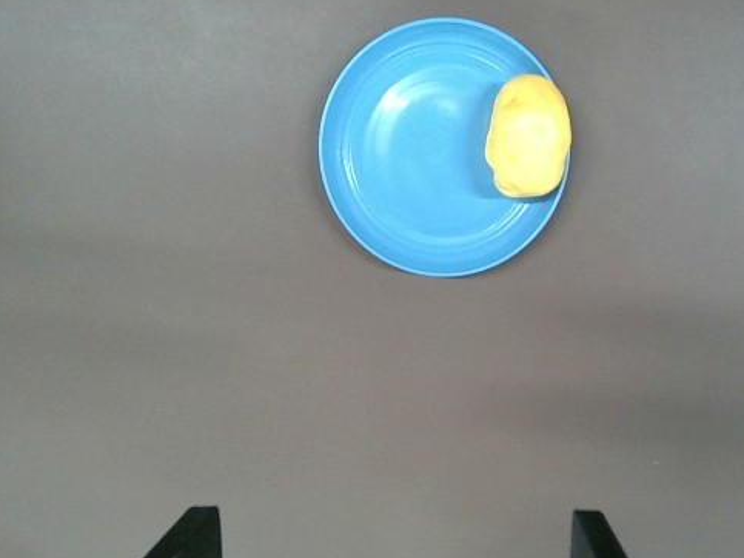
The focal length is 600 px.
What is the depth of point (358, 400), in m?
0.55
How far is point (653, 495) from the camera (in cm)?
56.9
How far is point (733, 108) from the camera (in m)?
0.48
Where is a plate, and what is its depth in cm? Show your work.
Location: (408, 110)
Edges: (416, 22), (463, 274)
Size in pixels = √((463 − 416)² + (274 − 22)²) = 256 px
Physical size ≈ 19.9 cm
Depth = focal length × physical size ÷ size in pixels = 600 × 19.9 ÷ 256 = 46.6 cm
